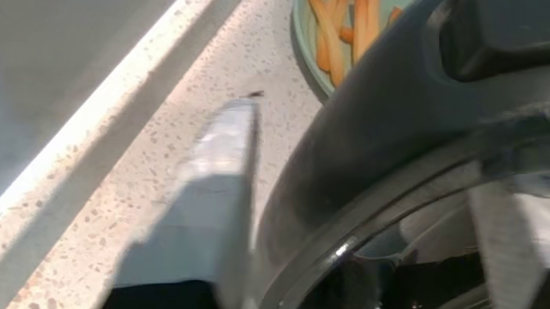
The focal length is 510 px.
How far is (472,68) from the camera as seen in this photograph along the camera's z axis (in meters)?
0.076

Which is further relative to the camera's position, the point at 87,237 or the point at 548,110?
the point at 87,237

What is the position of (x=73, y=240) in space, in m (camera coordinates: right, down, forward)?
(-0.095, 0.041, 0.249)

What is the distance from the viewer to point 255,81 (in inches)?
12.71

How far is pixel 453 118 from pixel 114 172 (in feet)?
0.730

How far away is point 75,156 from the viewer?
0.228m

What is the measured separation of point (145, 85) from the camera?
262mm

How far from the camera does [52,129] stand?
220mm

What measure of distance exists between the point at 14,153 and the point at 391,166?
0.537 feet

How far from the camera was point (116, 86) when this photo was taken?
0.248 metres

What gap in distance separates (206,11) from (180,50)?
0.030 metres

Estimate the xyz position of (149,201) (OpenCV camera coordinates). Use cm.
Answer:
(-6.4, 2.4, 26.7)

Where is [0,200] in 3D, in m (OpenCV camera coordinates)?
(-0.107, 0.018, 0.206)

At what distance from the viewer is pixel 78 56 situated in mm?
211

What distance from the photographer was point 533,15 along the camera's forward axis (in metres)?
0.073

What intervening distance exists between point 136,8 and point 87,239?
0.112 meters

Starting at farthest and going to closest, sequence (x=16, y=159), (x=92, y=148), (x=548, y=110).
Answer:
(x=92, y=148) → (x=16, y=159) → (x=548, y=110)

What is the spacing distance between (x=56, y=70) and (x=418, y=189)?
0.162 m

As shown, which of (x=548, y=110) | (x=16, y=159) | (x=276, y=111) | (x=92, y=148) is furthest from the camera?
(x=276, y=111)

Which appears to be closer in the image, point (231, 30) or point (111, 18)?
point (111, 18)

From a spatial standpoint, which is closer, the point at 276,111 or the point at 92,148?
the point at 92,148

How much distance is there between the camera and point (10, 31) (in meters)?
0.164

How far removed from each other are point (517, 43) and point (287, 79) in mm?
261
